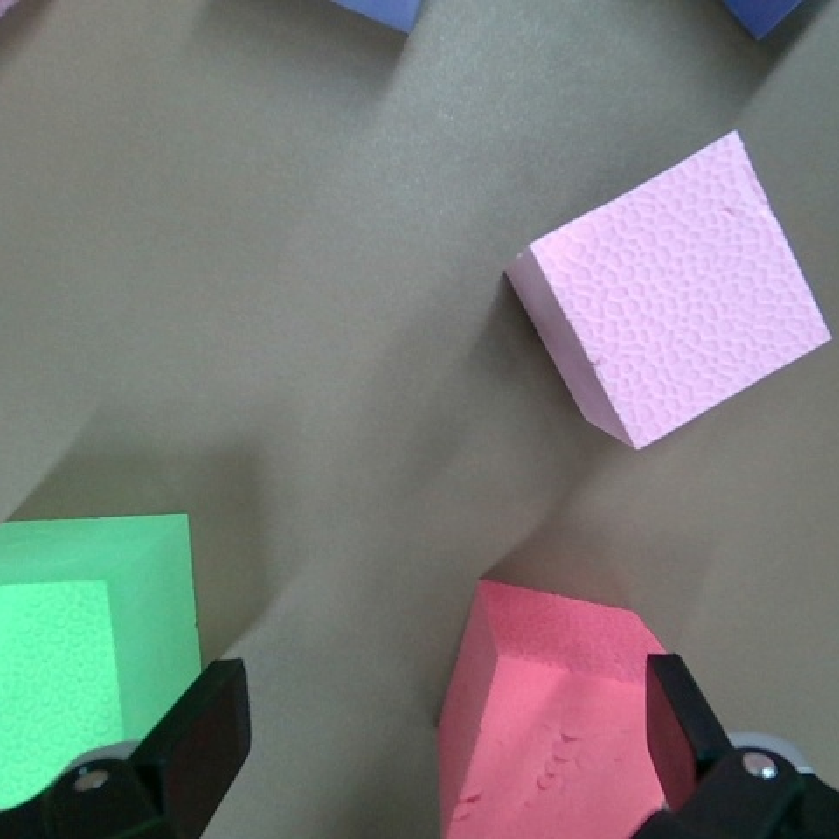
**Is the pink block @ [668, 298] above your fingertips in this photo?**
yes

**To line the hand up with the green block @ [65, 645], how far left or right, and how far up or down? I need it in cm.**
left: 9.7 centimetres, up: 0.3 centimetres

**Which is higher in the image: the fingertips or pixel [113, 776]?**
the fingertips

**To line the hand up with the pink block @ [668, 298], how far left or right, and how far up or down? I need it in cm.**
right: 5.6 centimetres, up: 9.0 centimetres

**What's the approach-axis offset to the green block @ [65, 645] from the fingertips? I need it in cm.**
0.7 centimetres

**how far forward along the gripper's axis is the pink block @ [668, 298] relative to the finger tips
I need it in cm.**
1.9 centimetres

